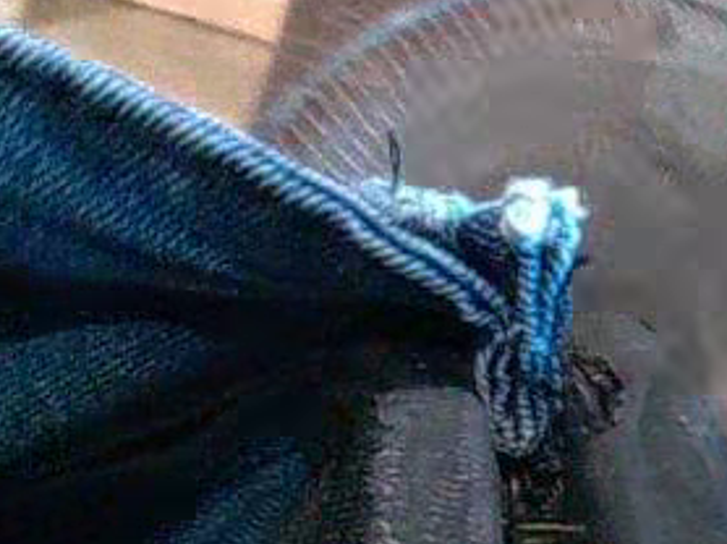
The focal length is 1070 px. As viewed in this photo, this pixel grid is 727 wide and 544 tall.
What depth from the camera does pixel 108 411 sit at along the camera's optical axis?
4.20 inches

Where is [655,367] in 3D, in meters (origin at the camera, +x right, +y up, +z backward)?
(0.022, -0.007, -0.079)

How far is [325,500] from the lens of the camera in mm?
67

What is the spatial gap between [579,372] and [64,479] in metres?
0.06

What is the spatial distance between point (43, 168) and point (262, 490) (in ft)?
0.12

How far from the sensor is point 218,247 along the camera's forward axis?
8.8 cm

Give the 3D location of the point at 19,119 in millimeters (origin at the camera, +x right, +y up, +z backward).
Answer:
(-29, 13, -91)

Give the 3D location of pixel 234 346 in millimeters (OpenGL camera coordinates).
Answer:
(-12, -7, -99)

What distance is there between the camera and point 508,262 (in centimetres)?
8.2

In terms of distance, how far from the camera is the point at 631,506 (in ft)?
0.22

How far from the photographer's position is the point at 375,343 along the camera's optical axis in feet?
0.27

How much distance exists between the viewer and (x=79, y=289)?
0.331 feet

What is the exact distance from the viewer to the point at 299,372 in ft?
0.32

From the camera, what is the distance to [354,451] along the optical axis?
69 mm

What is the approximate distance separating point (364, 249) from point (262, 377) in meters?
0.02

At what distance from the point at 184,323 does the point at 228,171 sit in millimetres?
20
